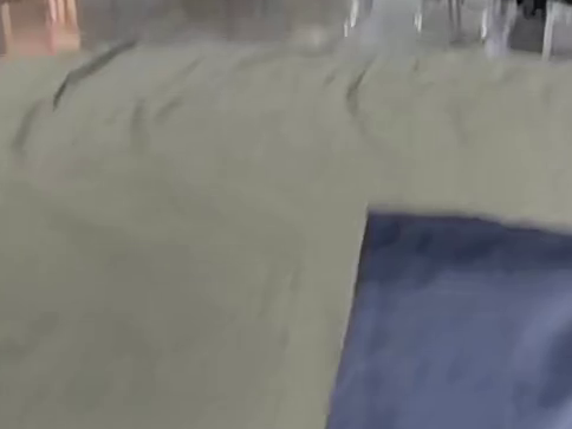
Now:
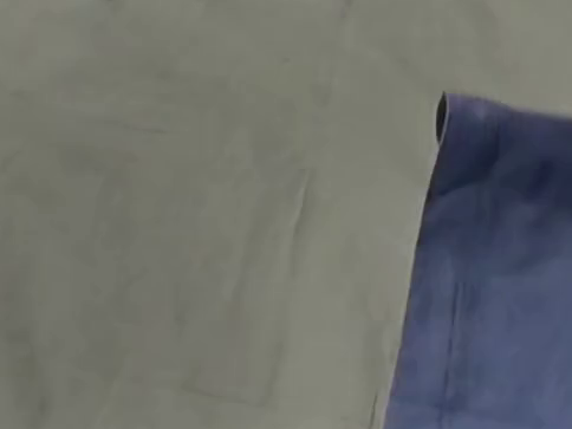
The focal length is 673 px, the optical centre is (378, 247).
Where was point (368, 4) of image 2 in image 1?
[331, 170]
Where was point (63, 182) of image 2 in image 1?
[151, 267]
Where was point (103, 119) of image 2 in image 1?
[170, 237]
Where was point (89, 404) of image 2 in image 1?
[183, 360]
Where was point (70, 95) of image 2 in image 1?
[145, 225]
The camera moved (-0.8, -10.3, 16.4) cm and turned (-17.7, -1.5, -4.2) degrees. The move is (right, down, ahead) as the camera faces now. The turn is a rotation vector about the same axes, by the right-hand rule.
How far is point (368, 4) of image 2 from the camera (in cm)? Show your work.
Same point in image 1: (331, 170)
Lens distortion: too large to triangulate
Depth by eye ≈ 36.7 cm
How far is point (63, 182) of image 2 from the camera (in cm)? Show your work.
Same point in image 1: (151, 267)
Lens distortion: too large to triangulate
Depth by eye ≈ 25.2 cm
